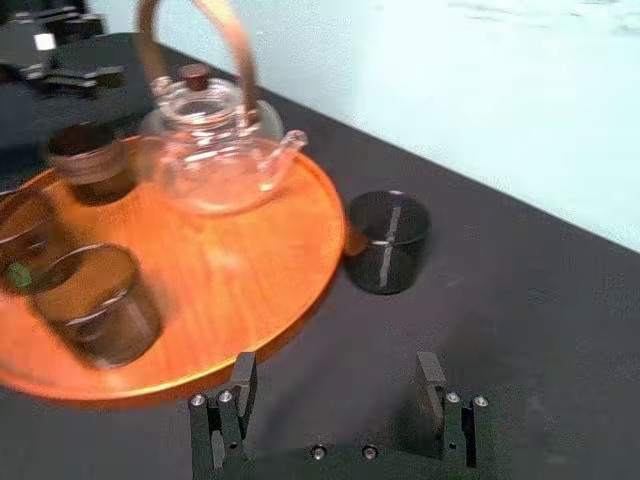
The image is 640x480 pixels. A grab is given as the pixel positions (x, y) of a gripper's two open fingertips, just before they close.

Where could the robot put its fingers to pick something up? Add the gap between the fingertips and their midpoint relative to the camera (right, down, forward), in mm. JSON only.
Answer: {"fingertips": [[333, 235], [437, 250]], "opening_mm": 86, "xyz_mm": [50, -3, 323]}

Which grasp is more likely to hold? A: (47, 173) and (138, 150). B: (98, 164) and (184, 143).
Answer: A

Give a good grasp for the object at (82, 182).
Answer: [[46, 178], [138, 151]]

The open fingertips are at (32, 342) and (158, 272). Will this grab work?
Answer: Yes

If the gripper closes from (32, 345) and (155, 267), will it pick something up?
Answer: Yes

